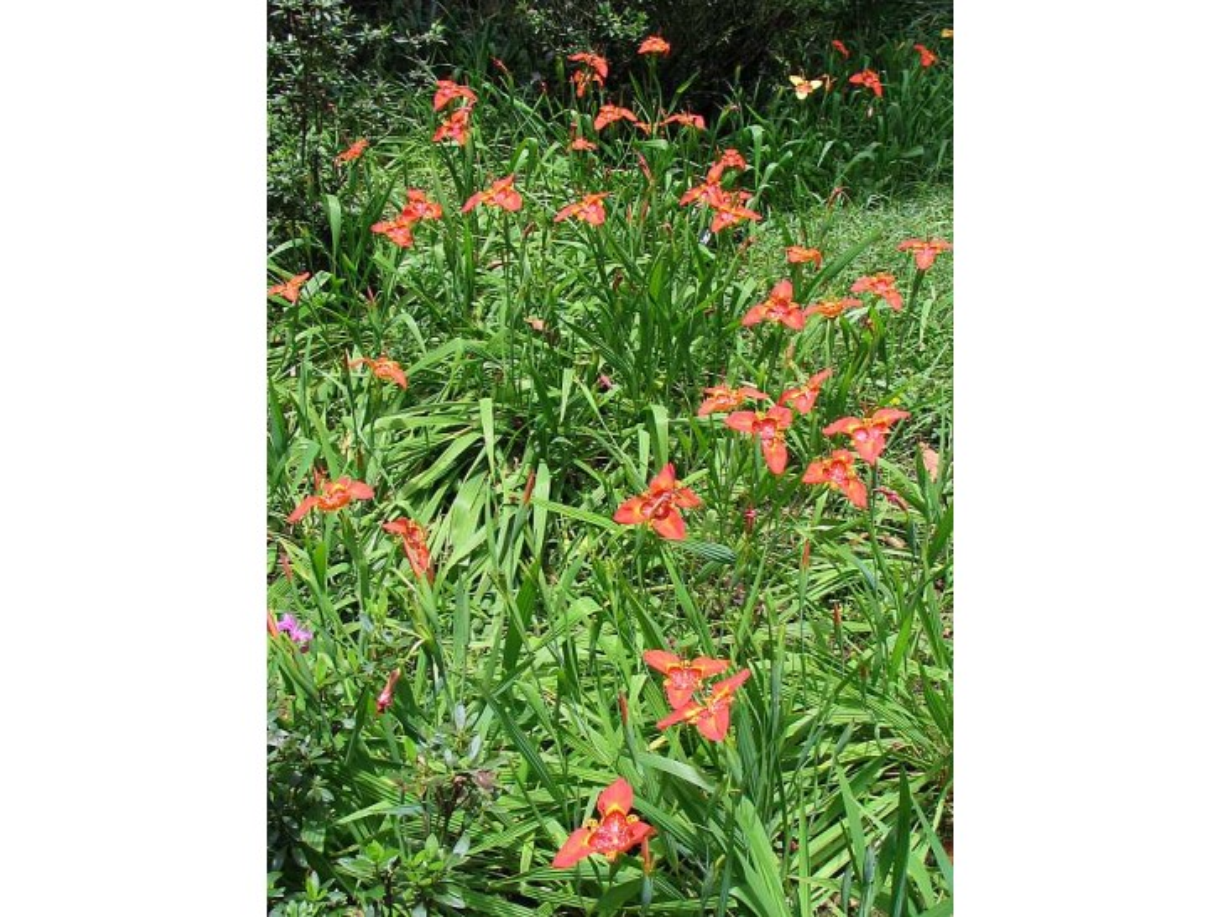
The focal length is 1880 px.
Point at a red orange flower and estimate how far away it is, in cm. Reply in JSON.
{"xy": [606, 828], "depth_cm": 214.0}
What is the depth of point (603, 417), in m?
3.124
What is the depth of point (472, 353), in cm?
320.5
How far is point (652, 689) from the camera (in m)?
2.459
